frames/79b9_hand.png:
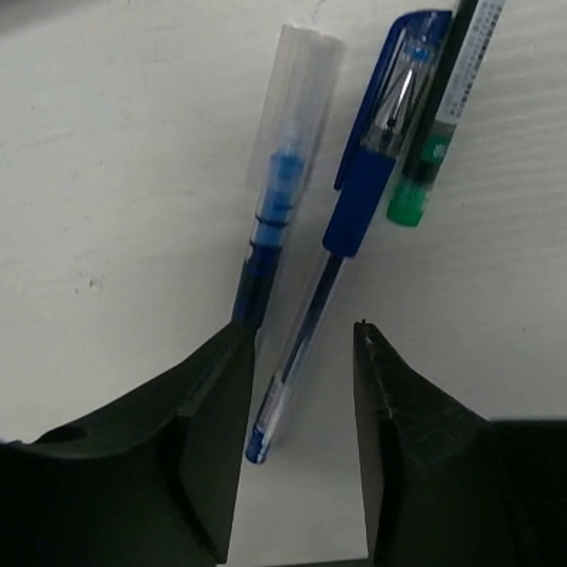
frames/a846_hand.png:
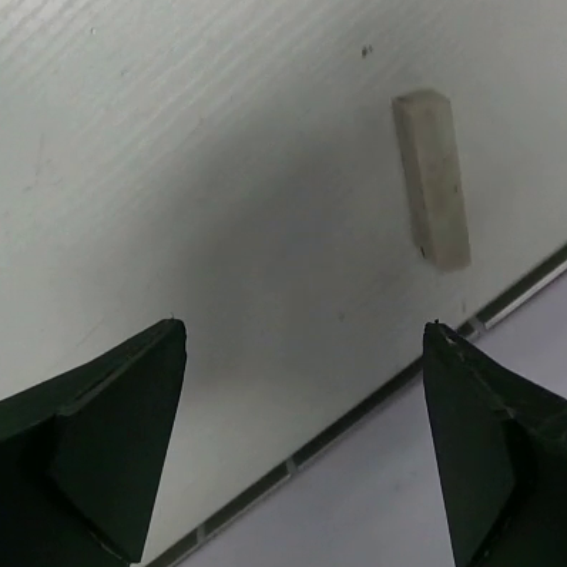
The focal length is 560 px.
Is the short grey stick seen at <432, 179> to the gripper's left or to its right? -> Right, that's it.
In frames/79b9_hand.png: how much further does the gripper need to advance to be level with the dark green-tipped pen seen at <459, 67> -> 39 millimetres from the fingertips.
